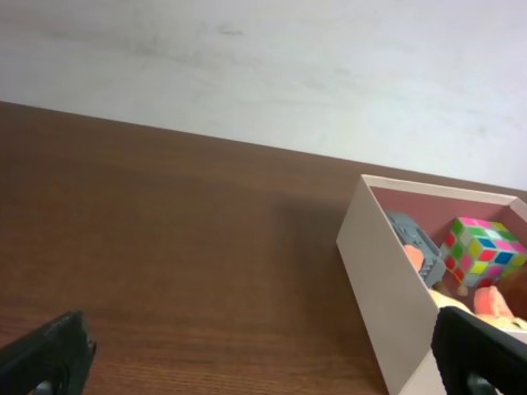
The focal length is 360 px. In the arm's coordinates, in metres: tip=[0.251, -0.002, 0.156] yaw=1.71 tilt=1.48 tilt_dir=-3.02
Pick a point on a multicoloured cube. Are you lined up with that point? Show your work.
Multicoloured cube: at (483, 253)
Going straight down, the gripper lands: below the picture
Offset right in the picture ≈ 0.253 m
Offset up in the picture ≈ 0.227 m
Picture right, in the arm's axes = (cos(yaw), sin(yaw)) = (cos(1.71), sin(1.71)) = (-0.139, 0.990)
Picture up, in the arm's axes = (-sin(yaw), cos(yaw)) = (-0.990, -0.139)
Move = offset right × picture right + offset up × picture up = 0.253 × (-0.139, 0.990) + 0.227 × (-0.990, -0.139) = (-0.260, 0.219) m
New position = tip + move = (0.251, -0.002) + (-0.260, 0.219) = (-0.009, 0.217) m
Length of the move = √((-0.260)² + 0.219²) = 0.340 m
Lined up (within 0.02 m)? 0.340 ≥ 0.02, so no
